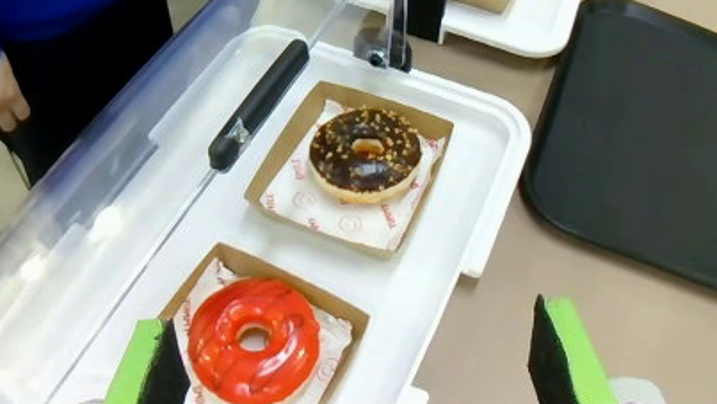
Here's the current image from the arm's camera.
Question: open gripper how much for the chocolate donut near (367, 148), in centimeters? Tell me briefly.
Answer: Somewhere near 9.1 cm.

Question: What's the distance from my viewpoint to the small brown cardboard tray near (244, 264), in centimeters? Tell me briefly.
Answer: I'd estimate 46.8 cm.

